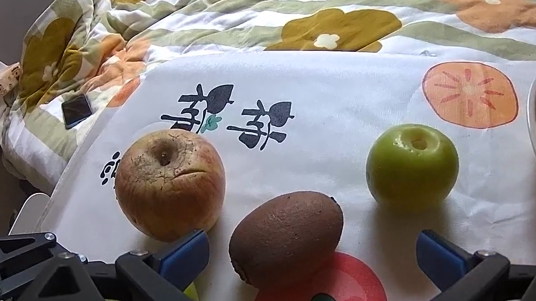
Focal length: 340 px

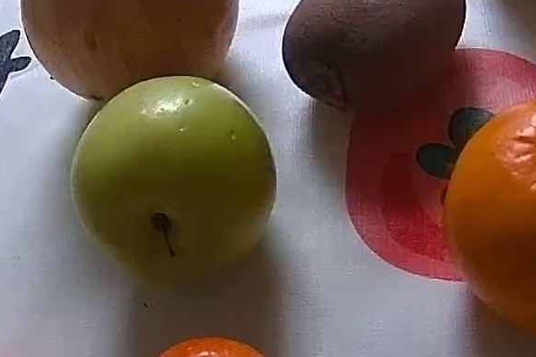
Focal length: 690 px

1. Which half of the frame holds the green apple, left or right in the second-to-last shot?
Right.
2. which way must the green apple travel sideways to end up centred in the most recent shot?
Right.
